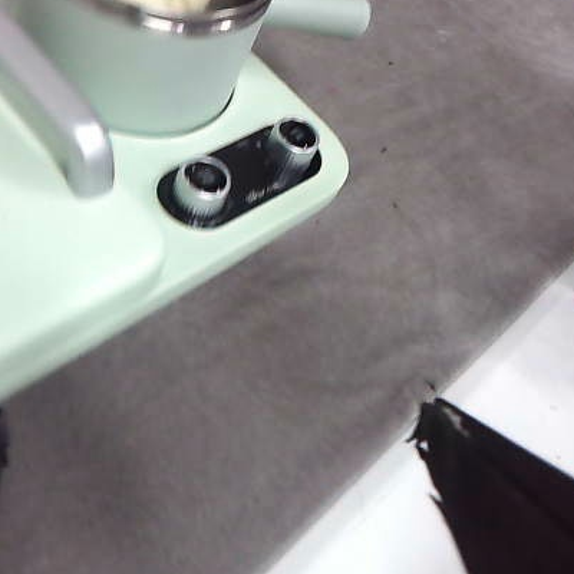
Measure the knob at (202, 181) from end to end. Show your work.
Physical span ≈ 3.7 cm
Edges: (202, 157), (202, 218)
Apparent span = 218 - 157 = 61 px
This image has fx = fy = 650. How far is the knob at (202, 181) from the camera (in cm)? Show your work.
Distance = focal length × physical span / apparent span = 650 × 3.7 / 61 = 39.4 cm
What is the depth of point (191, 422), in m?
0.382
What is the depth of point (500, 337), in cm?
48.8
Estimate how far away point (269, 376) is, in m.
0.412
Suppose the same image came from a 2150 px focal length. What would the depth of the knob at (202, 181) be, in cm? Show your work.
Distance = focal length × physical span / apparent span = 2150 × 3.7 / 61 = 130.4 cm
